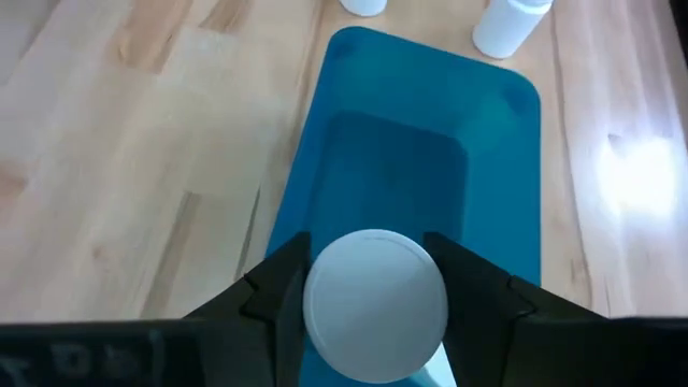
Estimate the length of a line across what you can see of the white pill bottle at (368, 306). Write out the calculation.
Physical size ≈ 3.4 cm
Edge pixels: (303, 306), (447, 306)
Size in the image = 447 - 303 = 144 px
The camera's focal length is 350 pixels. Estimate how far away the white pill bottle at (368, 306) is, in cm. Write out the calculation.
Depth = focal length · physical size / size in the image = 350 · 3.4 / 144 = 8.3 cm
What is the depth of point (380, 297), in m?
0.081
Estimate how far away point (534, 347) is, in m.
0.056
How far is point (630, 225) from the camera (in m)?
0.259
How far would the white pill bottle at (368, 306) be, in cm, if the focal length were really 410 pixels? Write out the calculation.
Depth = focal length · physical size / size in the image = 410 · 3.4 / 144 = 9.7 cm
